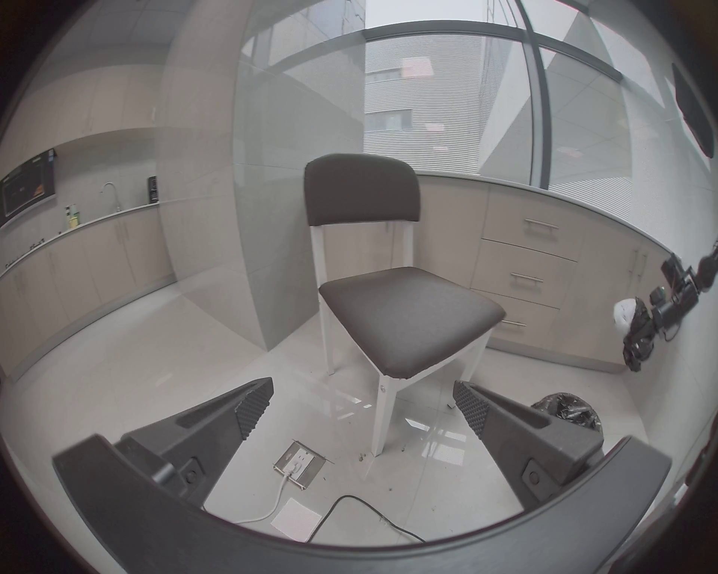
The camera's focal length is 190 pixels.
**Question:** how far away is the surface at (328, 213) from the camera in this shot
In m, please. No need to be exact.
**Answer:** I'd say 0.48 m.

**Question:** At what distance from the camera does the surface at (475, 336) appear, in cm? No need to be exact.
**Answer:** That's 35 cm.

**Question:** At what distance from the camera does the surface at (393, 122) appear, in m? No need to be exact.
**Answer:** I'd estimate 1.06 m.

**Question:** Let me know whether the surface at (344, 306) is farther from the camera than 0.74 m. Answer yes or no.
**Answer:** No.

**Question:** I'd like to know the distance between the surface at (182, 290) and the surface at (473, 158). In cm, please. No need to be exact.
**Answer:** Just about 232 cm.

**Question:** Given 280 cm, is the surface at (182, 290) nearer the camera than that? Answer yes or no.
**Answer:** Yes.

